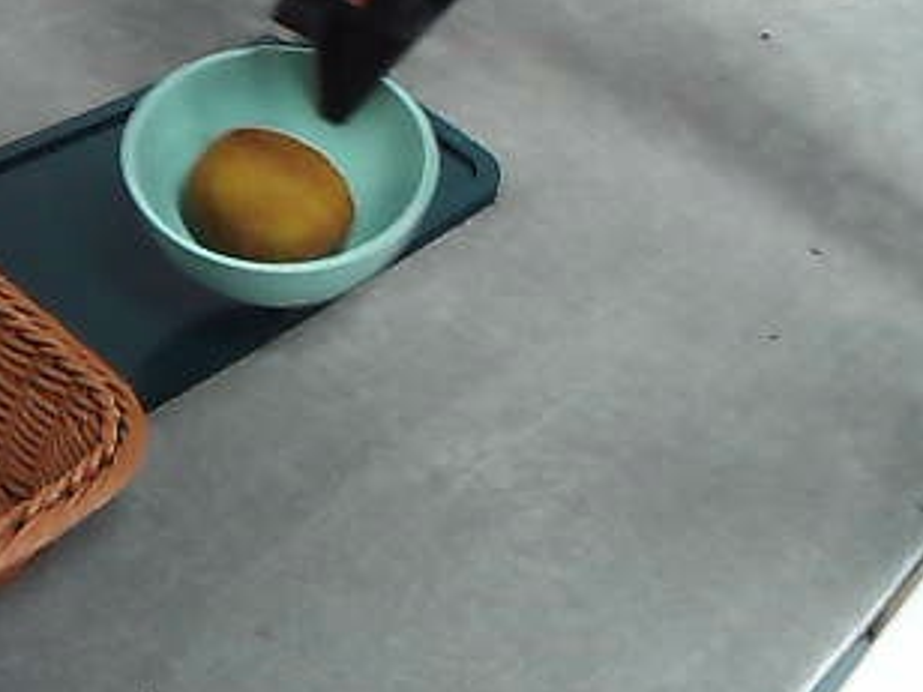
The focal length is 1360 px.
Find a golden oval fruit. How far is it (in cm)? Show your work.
Location: (265, 193)
Opposite edges: (184, 196), (352, 196)
Span in the image = 352 - 184 = 168 px
True span: about 7.0 cm
Distance from the camera = focal length * true span / span in the image = 1360 * 7.0 / 168 = 56.7 cm
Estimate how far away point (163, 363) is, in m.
0.55
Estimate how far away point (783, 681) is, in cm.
49.3
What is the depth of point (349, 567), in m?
0.50
